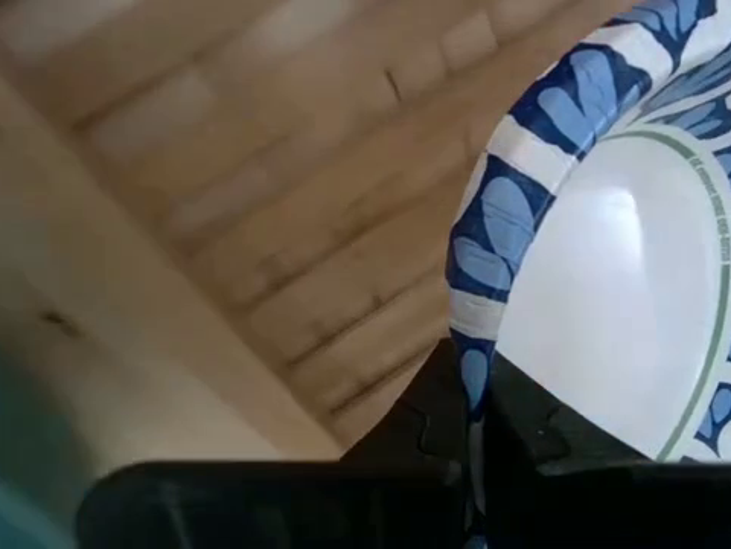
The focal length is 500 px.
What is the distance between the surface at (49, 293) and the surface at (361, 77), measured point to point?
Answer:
Roughly 9.0cm.
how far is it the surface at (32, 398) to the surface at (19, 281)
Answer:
Roughly 3.1cm.
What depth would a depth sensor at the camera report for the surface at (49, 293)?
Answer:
Roughly 12.1cm.
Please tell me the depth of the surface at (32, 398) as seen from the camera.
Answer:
Roughly 12.9cm.
